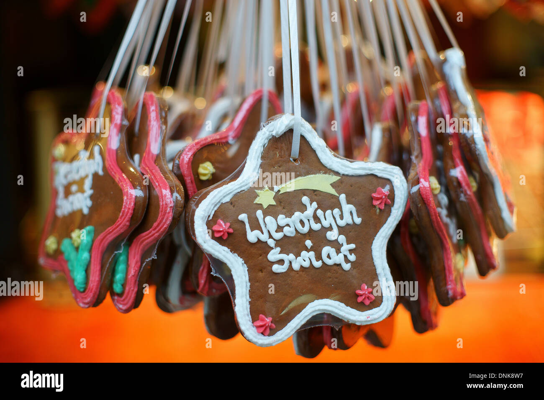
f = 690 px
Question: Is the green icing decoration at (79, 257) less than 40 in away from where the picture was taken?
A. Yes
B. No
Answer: A

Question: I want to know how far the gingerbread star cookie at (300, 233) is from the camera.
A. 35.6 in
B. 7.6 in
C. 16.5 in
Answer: C

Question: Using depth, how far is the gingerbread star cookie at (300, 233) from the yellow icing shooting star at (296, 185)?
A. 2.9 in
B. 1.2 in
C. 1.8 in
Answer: B

